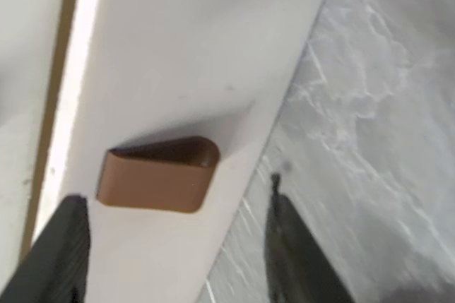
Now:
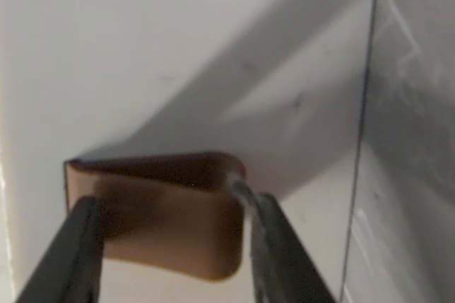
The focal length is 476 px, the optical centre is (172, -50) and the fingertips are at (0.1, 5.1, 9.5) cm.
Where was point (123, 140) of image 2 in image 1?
[146, 135]
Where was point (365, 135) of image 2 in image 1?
[279, 118]
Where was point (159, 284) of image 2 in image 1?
[152, 218]
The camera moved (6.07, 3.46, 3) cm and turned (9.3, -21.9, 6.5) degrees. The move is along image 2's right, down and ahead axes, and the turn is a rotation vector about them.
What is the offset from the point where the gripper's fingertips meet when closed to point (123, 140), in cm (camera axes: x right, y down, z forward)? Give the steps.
In image 1: (146, 135)
Lens distortion: small
With the camera's turn undone = (146, 135) rotated by (-9.3, 21.9, -6.5) degrees = (370, 239)
Disparity in x = 370 - 123 = 247 px
Pixels from centre = 370 - 172 = 198 px
Depth = (focal length * move right - pixels from centre * move ahead) / disparity = (476 * 6.07 - 198 * 3) / 247 = (2889.32 - 594) / 247 = 2295.32 / 247 = 9.3 cm
Right of the camera ≈ -1.0 cm
Down from the camera ≈ 3.5 cm
Offset = (right, down, depth) - fingertips = (-1.0, 3.5, 9.3) - (0.1, 5.1, 9.5) = (-1.1, -1.6, -0.2) cm
Is that point where the fingertips would close? maybe
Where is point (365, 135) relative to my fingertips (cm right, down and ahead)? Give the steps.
In image 1: (279, 118)
Lens distortion: small
With the camera's turn undone = (279, 118) rotated by (-9.3, 21.9, -6.5) degrees = (552, 228)
Disparity in x = 552 - 365 = 187 px
Pixels from centre = 552 - 172 = 380 px
Depth = (focal length * move right - pixels from centre * move ahead) / disparity = (476 * 6.07 - 380 * 3) / 187 = (2889.32 - 1140) / 187 = 1749.32 / 187 = 9.4 cm
Right of the camera ≈ 3.8 cm
Down from the camera ≈ 3.4 cm
Offset = (right, down, depth) - fingertips = (3.8, 3.4, 9.4) - (0.1, 5.1, 9.5) = (3.7, -1.7, -0.1) cm
Is that point where the fingertips would close? maybe
